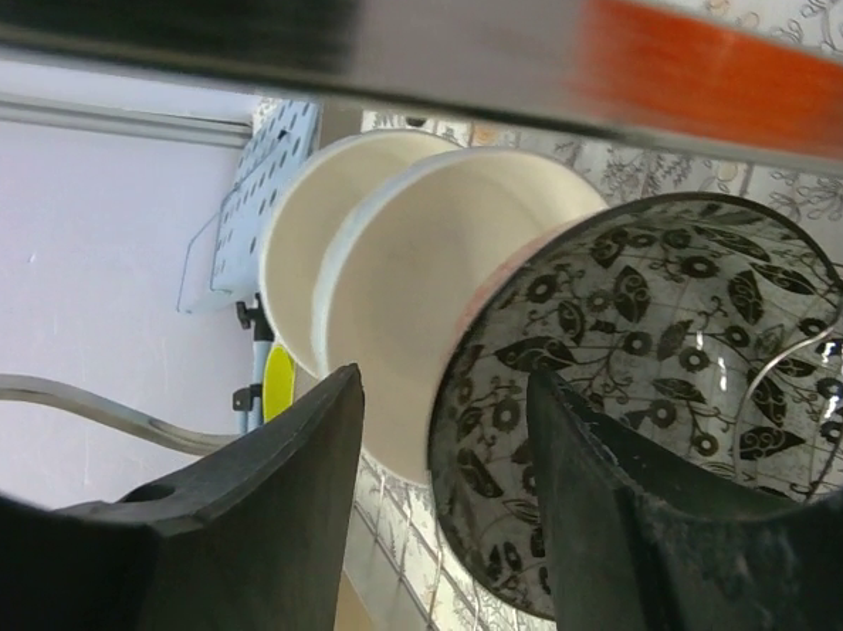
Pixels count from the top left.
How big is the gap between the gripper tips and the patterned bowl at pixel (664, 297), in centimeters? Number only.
8.0
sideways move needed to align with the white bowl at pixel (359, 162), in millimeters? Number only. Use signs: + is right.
-35
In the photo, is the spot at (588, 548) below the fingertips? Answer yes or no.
yes
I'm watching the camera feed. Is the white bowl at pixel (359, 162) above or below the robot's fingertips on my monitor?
above
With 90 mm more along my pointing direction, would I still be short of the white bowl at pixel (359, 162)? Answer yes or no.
yes
